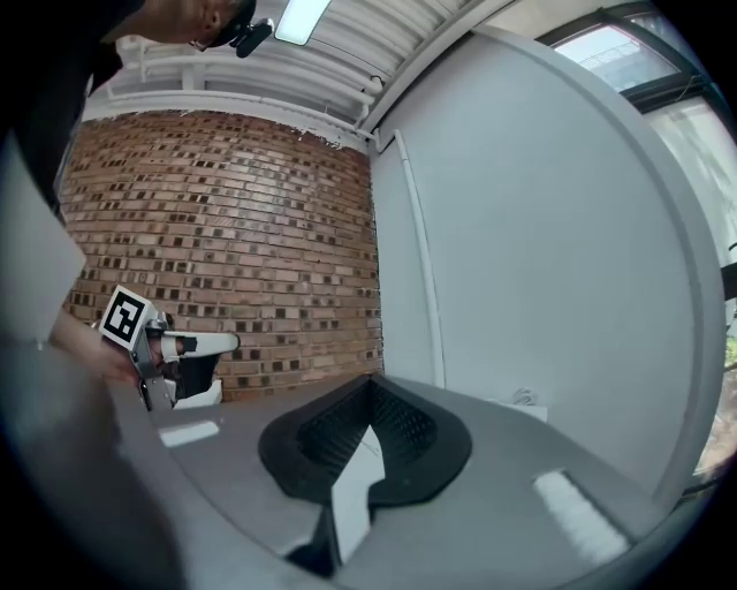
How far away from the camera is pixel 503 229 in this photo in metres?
0.495

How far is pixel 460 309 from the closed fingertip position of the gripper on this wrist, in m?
0.629

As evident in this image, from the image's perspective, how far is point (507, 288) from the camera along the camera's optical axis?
0.487 metres

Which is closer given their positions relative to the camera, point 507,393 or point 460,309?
point 507,393

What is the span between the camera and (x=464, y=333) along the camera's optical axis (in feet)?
1.988

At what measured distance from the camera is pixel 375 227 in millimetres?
1171

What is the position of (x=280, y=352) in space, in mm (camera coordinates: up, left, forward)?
(-275, 417, 718)

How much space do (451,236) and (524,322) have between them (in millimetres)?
426

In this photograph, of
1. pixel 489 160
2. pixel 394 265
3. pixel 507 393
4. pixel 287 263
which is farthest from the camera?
pixel 394 265

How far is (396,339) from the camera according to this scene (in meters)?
0.924

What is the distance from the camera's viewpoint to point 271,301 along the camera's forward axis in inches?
29.10

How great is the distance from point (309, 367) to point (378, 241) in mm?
861

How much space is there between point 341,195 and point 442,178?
658 millimetres

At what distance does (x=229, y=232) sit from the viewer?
67.2cm

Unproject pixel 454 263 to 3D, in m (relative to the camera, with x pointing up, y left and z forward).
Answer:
(0.115, -0.334, 0.662)

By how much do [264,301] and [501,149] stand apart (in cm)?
118.0

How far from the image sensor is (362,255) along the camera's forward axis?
42.02 inches

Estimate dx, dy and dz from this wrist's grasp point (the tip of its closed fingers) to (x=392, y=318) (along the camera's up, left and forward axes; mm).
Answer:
(-99, -121, 865)

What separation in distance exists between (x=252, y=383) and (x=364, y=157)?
175.1 cm

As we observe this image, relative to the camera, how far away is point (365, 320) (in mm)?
994

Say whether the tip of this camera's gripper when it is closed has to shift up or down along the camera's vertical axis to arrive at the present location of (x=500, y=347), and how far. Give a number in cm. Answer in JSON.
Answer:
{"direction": "down", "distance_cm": 13.3}

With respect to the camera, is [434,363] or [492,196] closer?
[492,196]

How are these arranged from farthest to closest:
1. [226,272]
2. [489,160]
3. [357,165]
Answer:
[357,165]
[226,272]
[489,160]

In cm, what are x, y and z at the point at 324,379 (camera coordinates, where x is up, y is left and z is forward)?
(-43.9, 23.8, 79.9)

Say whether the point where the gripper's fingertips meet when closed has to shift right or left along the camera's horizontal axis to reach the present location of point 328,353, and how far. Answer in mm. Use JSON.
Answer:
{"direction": "left", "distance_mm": 211}

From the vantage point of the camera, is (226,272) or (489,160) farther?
(226,272)

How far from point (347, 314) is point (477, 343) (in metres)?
0.644
